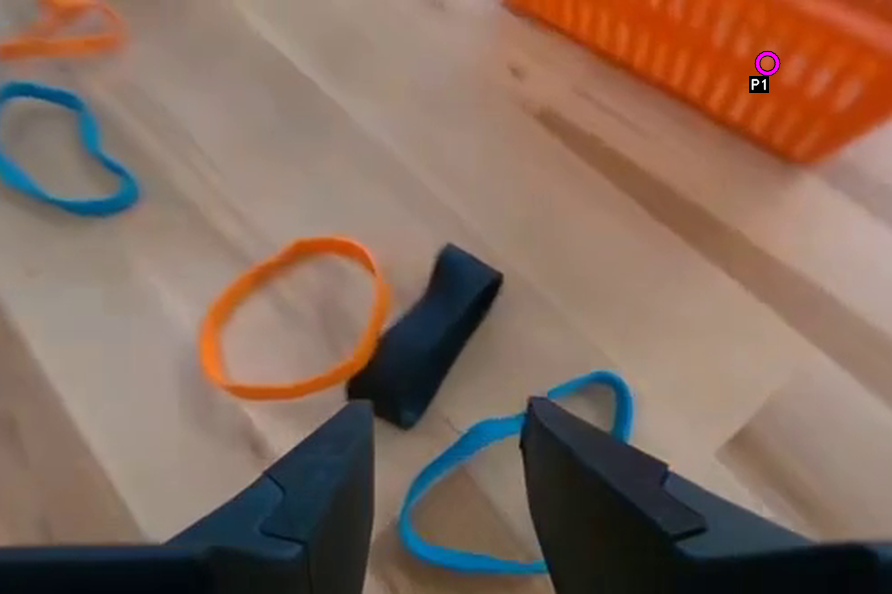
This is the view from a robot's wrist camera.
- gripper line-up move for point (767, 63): 8.1 centimeters to the right, 6.6 centimeters up
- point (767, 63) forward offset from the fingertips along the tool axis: 6.3 centimeters
